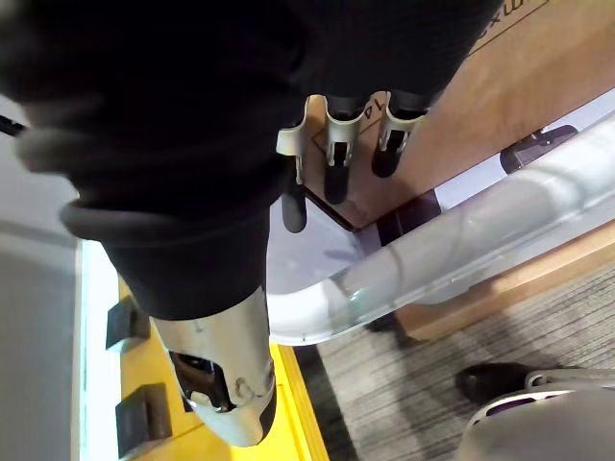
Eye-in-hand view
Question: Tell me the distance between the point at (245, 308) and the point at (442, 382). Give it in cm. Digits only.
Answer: 60.9

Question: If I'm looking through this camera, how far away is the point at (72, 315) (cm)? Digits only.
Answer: 102.1

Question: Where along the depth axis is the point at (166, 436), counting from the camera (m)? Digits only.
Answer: 0.559

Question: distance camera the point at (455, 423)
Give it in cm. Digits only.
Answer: 51.8

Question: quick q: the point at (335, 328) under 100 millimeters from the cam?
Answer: No.

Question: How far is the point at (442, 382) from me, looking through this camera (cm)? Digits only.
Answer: 54.6

